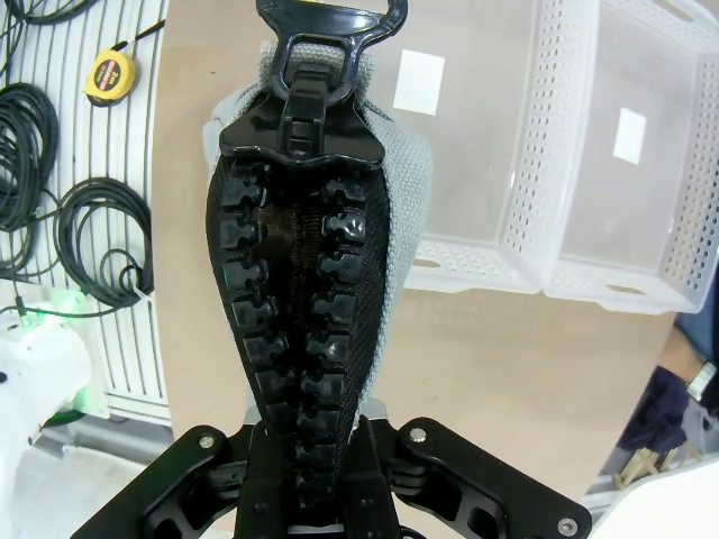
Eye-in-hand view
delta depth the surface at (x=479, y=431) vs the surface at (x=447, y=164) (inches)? The offset in depth of the surface at (x=479, y=431) relative to the surface at (x=447, y=164) is 2.9 inches.
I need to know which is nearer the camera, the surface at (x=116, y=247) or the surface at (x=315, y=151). Between the surface at (x=116, y=247) and the surface at (x=315, y=151), the one closer to the camera is the surface at (x=315, y=151).
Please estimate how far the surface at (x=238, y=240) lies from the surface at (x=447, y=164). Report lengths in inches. Straight-line distance, the surface at (x=238, y=240) to the surface at (x=447, y=164): 11.3 inches.
